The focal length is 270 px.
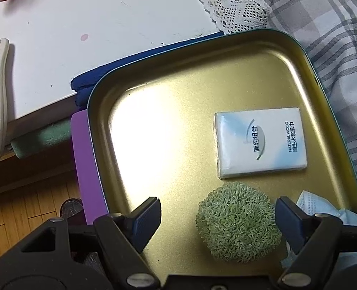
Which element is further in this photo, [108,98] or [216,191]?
[108,98]

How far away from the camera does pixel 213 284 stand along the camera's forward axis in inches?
2.46

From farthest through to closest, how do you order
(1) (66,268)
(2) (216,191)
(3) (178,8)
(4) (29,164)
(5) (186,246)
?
(4) (29,164)
(3) (178,8)
(5) (186,246)
(2) (216,191)
(1) (66,268)

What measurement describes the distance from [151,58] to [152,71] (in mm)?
13

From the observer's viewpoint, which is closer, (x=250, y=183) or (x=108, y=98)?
(x=250, y=183)

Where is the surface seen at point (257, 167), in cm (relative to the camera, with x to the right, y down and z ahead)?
(6.1, 1.7, 19.8)

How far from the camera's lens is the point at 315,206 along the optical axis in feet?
0.634

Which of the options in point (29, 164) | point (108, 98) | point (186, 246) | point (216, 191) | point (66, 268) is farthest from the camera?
point (29, 164)

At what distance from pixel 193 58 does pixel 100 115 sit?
4.03 inches

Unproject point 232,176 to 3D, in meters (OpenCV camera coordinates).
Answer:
(0.043, 0.026, 0.212)

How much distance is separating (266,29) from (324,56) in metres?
0.058

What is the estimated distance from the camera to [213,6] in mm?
276

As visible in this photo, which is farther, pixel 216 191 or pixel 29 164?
pixel 29 164

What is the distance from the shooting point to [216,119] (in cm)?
21.0

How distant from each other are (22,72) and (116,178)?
0.206m

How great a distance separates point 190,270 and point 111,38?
0.861 ft

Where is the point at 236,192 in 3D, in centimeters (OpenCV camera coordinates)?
(4.1, 3.4, 18.2)

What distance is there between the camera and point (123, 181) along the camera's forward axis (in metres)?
0.237

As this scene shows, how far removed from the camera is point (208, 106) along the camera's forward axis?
0.241 meters

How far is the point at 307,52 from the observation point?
0.207m

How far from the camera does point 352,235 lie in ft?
0.248

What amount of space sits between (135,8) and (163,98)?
13.9 cm

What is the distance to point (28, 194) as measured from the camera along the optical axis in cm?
55.9
